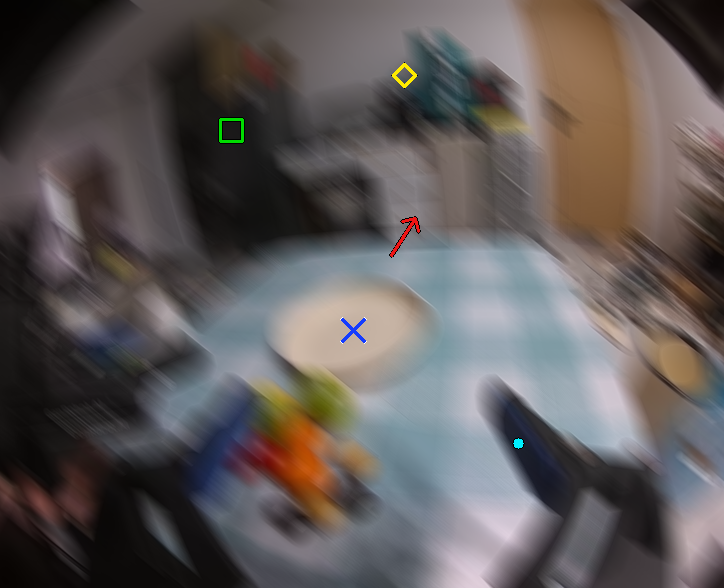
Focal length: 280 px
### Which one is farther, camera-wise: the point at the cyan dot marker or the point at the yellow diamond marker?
The more distant is the point at the yellow diamond marker.

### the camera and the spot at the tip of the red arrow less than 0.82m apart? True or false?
false

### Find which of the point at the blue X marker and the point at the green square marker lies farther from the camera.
The farther one is the point at the green square marker.

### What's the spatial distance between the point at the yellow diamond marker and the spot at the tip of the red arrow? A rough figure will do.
Approximately 1.28m.

